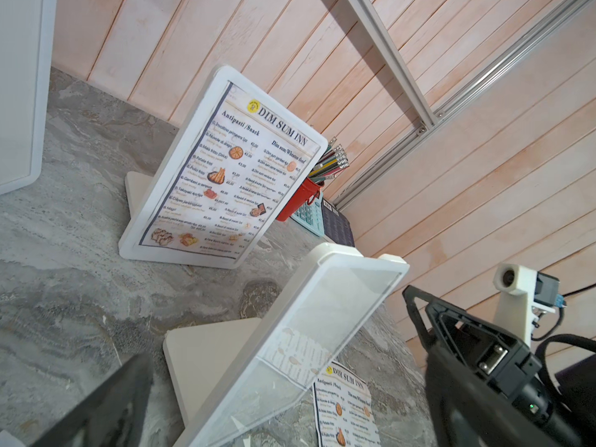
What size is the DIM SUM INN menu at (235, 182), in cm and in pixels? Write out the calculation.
Actual span ≈ 18.8 cm
Edge pixels: (196, 253), (275, 113)
Apparent span = √((275 - 196)² + (253 - 113)²) = 161 px
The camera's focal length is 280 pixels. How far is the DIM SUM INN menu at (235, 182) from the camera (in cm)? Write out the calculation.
Distance = focal length · actual span / apparent span = 280 · 18.8 / 161 = 32.7 cm
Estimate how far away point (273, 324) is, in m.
0.184
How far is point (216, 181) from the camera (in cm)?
30.3
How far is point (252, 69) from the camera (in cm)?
56.0
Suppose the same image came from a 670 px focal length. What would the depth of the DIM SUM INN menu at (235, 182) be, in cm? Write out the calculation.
Distance = focal length · actual span / apparent span = 670 · 18.8 / 161 = 78.2 cm
